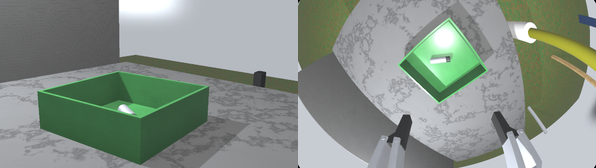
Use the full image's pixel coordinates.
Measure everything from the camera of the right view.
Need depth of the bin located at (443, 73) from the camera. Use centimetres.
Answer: 40.3 cm.
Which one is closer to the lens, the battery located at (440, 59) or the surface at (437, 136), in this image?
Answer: The battery located at (440, 59).
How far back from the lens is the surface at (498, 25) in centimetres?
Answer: 31.1 cm.
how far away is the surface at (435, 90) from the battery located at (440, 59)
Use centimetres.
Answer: 13.1 cm.
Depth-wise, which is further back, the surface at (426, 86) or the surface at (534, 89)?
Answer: The surface at (534, 89).
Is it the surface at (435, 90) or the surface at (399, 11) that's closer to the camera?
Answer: The surface at (399, 11).
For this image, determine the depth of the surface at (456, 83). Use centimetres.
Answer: 40.7 cm.
